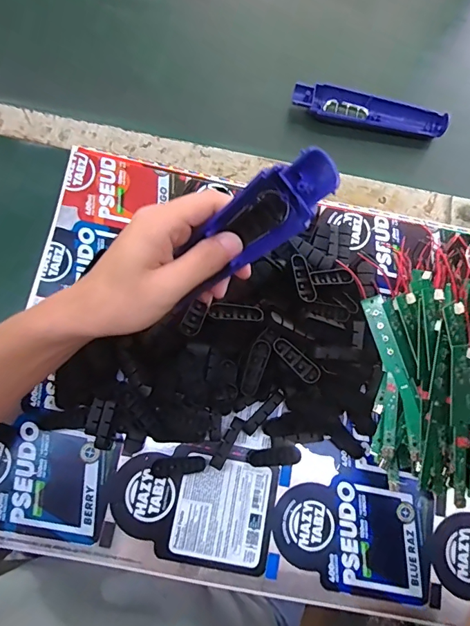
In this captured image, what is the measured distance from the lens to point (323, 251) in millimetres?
415

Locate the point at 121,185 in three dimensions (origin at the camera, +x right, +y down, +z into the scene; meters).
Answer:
(-0.116, -0.131, 0.434)

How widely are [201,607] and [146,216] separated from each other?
1.433ft

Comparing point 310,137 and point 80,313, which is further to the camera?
point 310,137

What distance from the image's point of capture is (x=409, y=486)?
1.277ft

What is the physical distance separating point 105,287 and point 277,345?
6.53 inches

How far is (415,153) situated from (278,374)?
0.318m

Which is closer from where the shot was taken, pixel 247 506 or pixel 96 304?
pixel 96 304

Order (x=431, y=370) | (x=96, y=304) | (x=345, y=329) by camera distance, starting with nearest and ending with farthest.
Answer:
(x=96, y=304) → (x=431, y=370) → (x=345, y=329)

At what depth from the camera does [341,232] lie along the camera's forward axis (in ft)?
1.439

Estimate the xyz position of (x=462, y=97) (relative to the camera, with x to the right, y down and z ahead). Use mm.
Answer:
(277, -262, 514)

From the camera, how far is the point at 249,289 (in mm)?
390

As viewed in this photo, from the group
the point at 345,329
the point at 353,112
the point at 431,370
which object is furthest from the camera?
the point at 353,112

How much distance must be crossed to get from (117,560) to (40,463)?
0.107 metres

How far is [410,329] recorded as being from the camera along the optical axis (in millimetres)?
367

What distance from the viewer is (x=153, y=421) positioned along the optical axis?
0.366 meters

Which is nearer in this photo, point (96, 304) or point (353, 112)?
point (96, 304)

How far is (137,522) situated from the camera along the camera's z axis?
0.369 metres

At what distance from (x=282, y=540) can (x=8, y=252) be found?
38.0 centimetres

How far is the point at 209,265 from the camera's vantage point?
0.273 metres

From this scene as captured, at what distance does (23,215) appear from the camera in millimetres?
424

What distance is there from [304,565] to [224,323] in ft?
0.730

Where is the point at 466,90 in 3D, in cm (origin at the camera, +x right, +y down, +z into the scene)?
(28.4, -27.3, 51.8)
